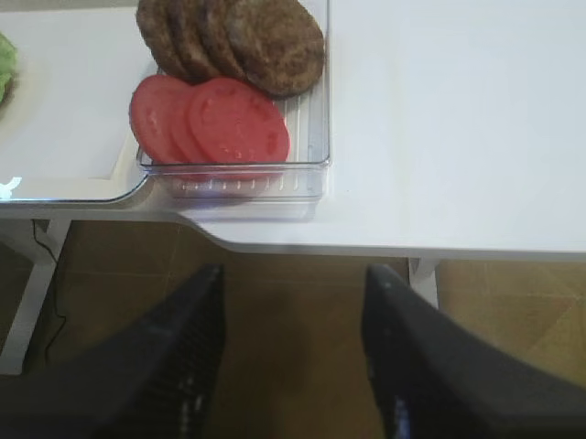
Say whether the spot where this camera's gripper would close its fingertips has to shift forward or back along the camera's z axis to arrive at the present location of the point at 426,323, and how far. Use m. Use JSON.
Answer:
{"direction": "back", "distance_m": 0.037}

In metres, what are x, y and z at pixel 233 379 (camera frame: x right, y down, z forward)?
(-0.150, 0.416, 1.075)

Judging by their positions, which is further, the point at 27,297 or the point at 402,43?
the point at 27,297

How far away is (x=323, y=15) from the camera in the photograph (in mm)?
407

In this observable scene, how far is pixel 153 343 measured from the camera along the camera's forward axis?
0.077 metres

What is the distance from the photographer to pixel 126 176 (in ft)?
1.167

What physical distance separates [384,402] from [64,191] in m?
0.328

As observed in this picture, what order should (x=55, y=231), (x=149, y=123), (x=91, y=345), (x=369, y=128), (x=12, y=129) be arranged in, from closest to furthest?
(x=149, y=123) → (x=369, y=128) → (x=12, y=129) → (x=91, y=345) → (x=55, y=231)

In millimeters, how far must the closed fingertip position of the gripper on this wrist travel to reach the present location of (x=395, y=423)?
42

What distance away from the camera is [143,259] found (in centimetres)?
125.6

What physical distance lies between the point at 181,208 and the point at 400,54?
236mm

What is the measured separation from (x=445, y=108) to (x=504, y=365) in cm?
33.0

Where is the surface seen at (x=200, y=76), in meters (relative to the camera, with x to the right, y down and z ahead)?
(-0.074, -0.100, 0.347)

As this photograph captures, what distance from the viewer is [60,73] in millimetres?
420

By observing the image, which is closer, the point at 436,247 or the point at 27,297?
the point at 436,247

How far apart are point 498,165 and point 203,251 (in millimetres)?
1014

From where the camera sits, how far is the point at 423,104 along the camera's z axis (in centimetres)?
37.3

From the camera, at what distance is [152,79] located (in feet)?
1.048

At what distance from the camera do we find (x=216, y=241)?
13.24 inches

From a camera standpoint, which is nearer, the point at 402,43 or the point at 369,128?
the point at 369,128

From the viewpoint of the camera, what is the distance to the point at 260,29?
0.354 m

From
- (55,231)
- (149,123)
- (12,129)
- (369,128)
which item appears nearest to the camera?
(149,123)

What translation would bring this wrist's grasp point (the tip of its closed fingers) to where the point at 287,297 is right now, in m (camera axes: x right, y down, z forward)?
(-0.020, 0.215, 1.039)

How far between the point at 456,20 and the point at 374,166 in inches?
7.05

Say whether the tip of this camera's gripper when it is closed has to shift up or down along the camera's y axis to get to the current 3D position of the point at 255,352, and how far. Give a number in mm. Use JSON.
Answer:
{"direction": "down", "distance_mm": 336}

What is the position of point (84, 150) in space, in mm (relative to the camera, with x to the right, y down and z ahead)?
(-175, -46, 373)

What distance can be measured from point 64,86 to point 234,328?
83.6 cm
